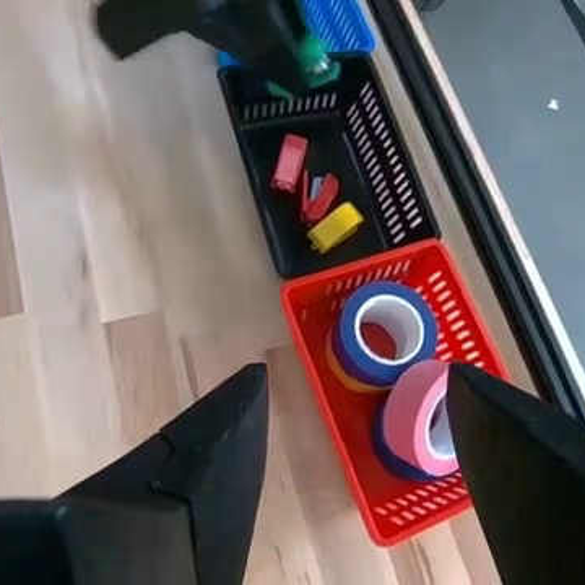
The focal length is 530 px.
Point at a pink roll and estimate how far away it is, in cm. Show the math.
Pixel: (420, 439)
Edges: (412, 366), (423, 471)
Span in pixels = sqrt((423 - 412)^2 + (471 - 366)^2) = 106 px
Physical span ≈ 5.7 cm
Depth = focal length * physical span / span in pixels = 530 * 5.7 / 106 = 28.5 cm
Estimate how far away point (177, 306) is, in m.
0.352
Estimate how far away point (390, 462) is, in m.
0.321
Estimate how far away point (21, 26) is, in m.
0.405
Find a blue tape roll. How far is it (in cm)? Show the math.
Pixel: (387, 303)
Edges: (340, 361), (423, 302)
Span in pixels = sqrt((423 - 340)^2 + (361 - 302)^2) = 102 px
Physical span ≈ 6.3 cm
Depth = focal length * physical span / span in pixels = 530 * 6.3 / 102 = 32.7 cm
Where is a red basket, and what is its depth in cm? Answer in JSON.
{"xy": [405, 506], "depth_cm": 30.9}
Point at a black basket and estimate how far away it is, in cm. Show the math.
Pixel: (340, 116)
Edges: (249, 176), (399, 132)
Span in pixels = sqrt((399 - 249)^2 + (176 - 132)^2) = 156 px
Physical span ≈ 11.3 cm
Depth = focal length * physical span / span in pixels = 530 * 11.3 / 156 = 38.4 cm
